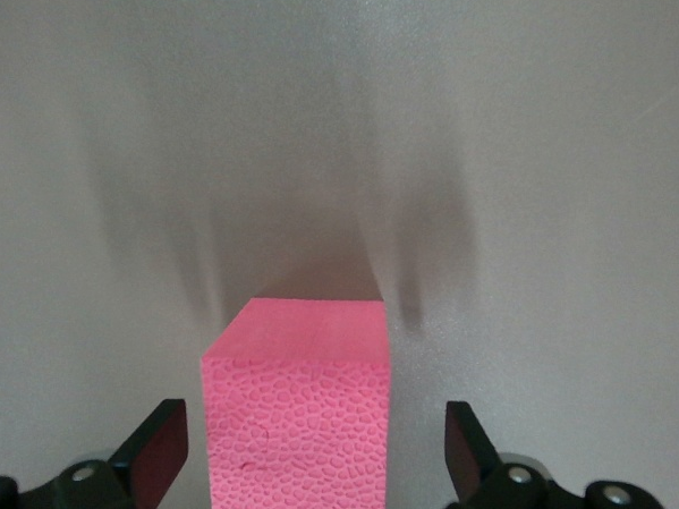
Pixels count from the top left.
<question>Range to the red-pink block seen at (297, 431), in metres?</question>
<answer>~0.140 m</answer>
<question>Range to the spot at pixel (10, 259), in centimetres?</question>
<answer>~20.0 cm</answer>
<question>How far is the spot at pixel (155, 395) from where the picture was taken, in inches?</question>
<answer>~8.2 in</answer>
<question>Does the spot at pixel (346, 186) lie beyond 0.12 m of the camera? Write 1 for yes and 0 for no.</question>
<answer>1</answer>
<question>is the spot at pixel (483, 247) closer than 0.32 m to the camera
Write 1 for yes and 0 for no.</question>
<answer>1</answer>
